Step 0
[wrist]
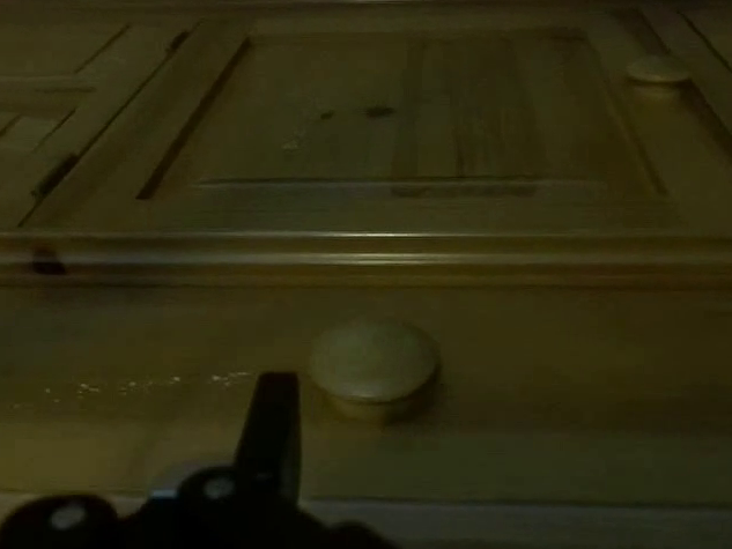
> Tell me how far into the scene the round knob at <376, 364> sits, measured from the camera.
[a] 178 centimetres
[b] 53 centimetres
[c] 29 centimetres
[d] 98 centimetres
[c] 29 centimetres
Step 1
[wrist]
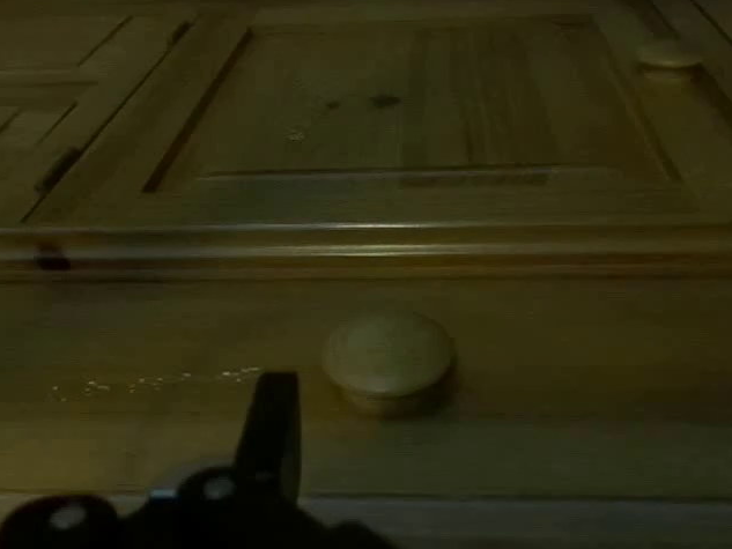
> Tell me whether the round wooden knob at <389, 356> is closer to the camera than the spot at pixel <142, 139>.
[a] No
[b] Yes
[b] Yes
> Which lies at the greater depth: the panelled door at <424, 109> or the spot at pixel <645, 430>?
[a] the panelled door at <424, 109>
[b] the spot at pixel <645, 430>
[a] the panelled door at <424, 109>
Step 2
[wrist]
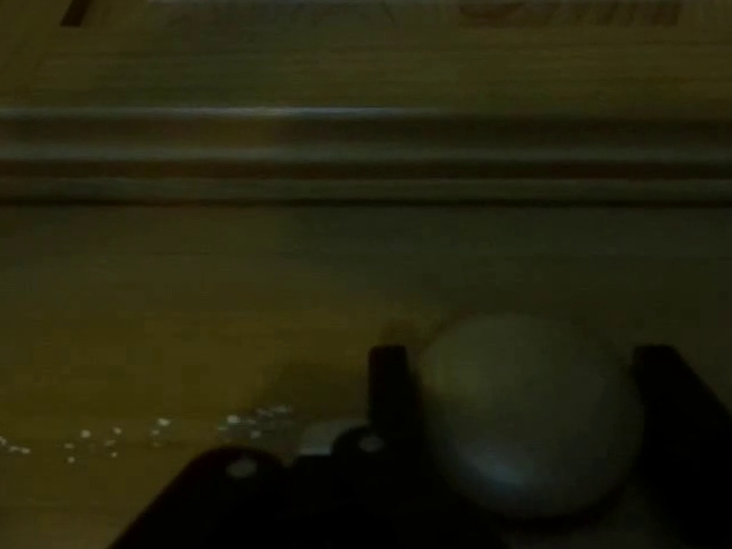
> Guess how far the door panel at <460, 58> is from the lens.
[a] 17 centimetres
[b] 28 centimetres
[b] 28 centimetres
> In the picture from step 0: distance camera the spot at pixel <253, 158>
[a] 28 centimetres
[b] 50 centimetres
[b] 50 centimetres
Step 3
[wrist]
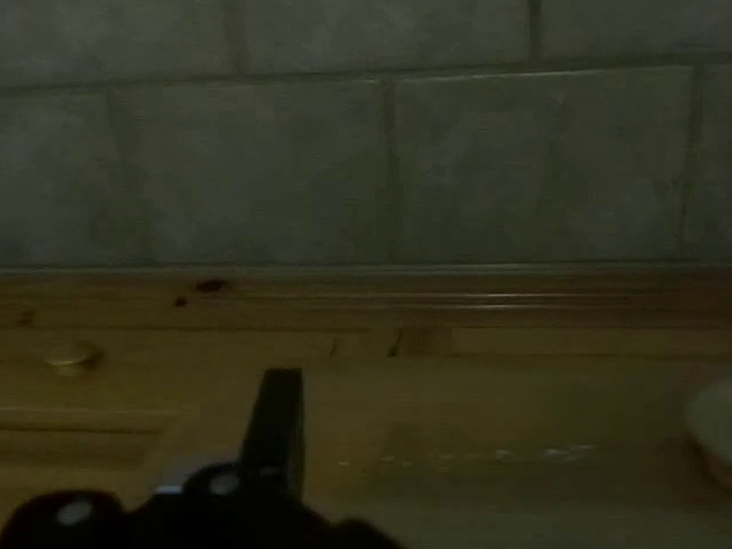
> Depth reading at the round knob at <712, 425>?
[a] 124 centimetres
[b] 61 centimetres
[b] 61 centimetres
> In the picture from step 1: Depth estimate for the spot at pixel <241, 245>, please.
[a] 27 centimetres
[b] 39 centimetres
[b] 39 centimetres
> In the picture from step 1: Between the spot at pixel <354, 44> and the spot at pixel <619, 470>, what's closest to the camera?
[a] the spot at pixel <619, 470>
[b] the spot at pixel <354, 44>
[a] the spot at pixel <619, 470>
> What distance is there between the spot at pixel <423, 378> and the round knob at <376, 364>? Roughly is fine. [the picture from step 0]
2 centimetres.
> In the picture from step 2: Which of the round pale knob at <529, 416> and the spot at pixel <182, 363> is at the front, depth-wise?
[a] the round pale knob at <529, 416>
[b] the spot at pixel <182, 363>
[a] the round pale knob at <529, 416>
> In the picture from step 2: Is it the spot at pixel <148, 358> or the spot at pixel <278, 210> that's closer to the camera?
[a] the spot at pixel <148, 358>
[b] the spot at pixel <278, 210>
[a] the spot at pixel <148, 358>
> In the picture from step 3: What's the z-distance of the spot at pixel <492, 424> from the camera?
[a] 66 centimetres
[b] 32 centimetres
[a] 66 centimetres
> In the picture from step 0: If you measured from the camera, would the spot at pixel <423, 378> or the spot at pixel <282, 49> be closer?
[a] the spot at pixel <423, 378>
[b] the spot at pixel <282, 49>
[a] the spot at pixel <423, 378>
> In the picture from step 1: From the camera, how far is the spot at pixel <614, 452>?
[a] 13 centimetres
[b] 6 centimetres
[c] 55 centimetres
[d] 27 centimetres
[d] 27 centimetres
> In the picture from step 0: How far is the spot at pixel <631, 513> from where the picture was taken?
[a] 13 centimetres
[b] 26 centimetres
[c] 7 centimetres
[b] 26 centimetres
